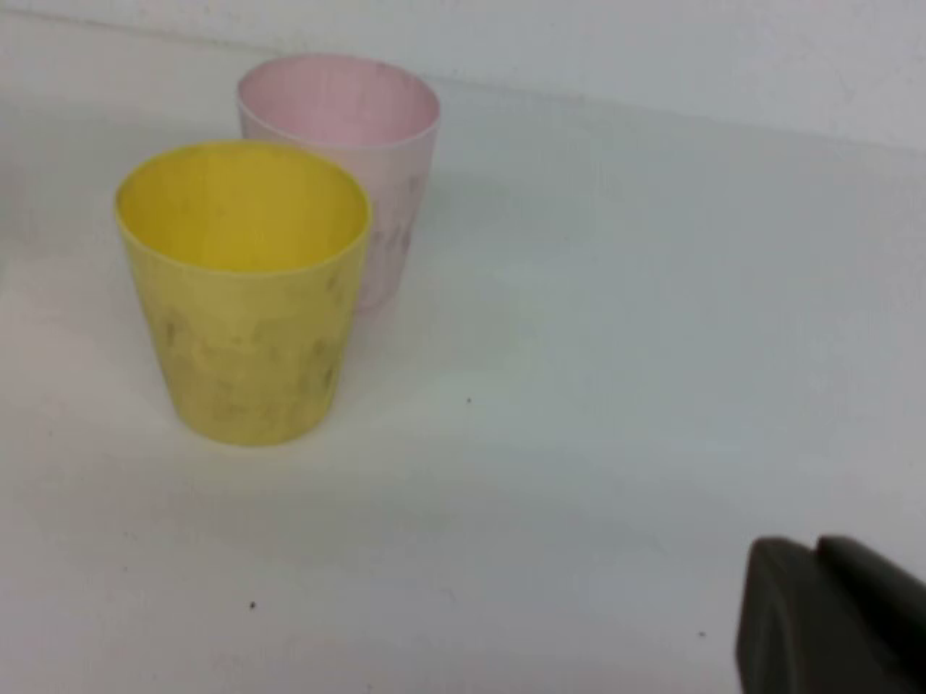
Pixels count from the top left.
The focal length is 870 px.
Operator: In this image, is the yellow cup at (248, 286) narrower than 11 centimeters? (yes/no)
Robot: Yes.
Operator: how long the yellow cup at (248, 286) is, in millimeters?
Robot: The real-world length of the yellow cup at (248, 286) comes to approximately 103 millimeters.
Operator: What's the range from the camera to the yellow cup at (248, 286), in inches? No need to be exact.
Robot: The yellow cup at (248, 286) has a depth from the camera of 10 inches.
